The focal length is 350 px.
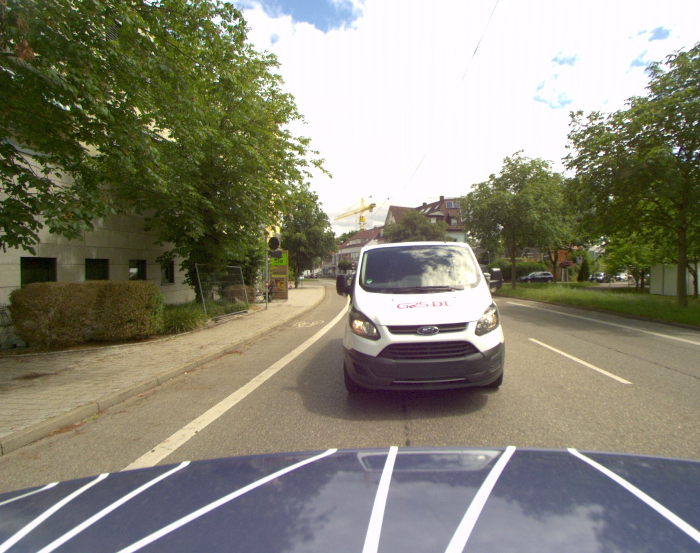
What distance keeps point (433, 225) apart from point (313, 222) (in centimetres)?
1438

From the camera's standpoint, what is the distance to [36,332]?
7.82m

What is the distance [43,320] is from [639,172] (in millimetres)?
14274

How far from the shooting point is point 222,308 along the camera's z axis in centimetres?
1471

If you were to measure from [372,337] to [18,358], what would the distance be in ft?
27.6

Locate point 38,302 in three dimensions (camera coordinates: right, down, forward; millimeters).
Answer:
(-5986, 505, 7690)

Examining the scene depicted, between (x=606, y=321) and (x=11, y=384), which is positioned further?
(x=606, y=321)

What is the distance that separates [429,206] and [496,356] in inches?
2206

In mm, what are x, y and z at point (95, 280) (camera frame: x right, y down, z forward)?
(-7164, 104, 11050)

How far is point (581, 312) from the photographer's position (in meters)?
12.6

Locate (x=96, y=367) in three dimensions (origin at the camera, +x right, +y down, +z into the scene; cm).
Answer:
(-469, 172, 728)

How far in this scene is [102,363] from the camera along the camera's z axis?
25.1ft

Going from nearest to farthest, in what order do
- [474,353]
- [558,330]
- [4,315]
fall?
[474,353] < [4,315] < [558,330]

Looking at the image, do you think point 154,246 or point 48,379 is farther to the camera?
point 154,246

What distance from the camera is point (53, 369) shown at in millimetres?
7214

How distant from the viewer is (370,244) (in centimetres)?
7418

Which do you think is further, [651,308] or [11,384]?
[651,308]

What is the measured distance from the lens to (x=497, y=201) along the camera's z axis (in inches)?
738

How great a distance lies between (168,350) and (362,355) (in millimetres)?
6636

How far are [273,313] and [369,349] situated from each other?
1213 centimetres

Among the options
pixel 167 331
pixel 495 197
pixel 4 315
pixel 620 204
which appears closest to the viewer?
pixel 4 315

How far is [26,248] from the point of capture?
5.92m

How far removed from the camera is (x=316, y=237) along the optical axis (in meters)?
35.1
